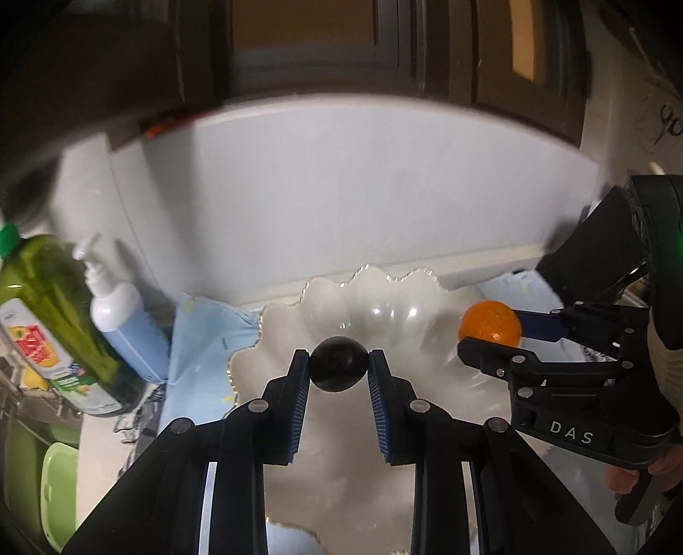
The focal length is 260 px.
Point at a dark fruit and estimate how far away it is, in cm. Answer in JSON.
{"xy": [340, 363], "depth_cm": 11.2}
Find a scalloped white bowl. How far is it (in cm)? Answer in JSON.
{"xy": [384, 308], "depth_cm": 28.8}
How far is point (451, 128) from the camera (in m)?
0.21
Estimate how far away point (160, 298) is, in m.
0.26
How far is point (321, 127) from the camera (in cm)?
19.1
